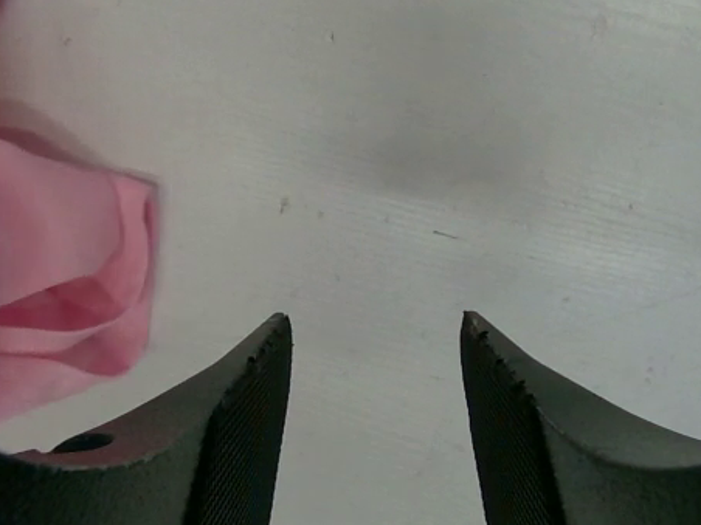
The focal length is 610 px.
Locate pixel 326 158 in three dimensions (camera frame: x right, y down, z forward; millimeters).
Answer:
(-9, -38, 223)

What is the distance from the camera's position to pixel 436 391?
254 mm

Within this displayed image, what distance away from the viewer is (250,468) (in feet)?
0.339

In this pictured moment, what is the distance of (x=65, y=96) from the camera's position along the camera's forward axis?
0.235 m

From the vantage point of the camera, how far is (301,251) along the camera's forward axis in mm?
241

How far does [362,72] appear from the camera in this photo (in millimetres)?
208

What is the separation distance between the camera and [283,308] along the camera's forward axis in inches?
9.98

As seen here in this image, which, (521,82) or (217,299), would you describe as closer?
(521,82)

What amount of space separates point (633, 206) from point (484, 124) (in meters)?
0.060

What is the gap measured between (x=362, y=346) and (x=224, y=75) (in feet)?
0.388

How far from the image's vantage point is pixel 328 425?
27.3cm

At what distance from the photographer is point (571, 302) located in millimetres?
226

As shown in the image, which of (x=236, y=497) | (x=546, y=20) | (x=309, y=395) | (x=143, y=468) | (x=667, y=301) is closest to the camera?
(x=143, y=468)

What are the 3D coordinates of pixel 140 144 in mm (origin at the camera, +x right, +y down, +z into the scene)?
(-81, -45, 237)

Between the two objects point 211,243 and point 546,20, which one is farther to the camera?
point 211,243

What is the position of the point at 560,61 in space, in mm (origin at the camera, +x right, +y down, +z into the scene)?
(69, -66, 193)

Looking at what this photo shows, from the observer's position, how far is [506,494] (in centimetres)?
10.1

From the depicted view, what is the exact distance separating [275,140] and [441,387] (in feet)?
0.394

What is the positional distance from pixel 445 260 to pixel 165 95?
0.121 meters

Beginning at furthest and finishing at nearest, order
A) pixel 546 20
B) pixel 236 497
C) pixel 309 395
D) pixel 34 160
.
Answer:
pixel 309 395, pixel 34 160, pixel 546 20, pixel 236 497

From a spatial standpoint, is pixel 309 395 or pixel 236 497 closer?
pixel 236 497

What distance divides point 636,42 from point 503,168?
0.191 ft

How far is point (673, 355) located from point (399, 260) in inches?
4.34
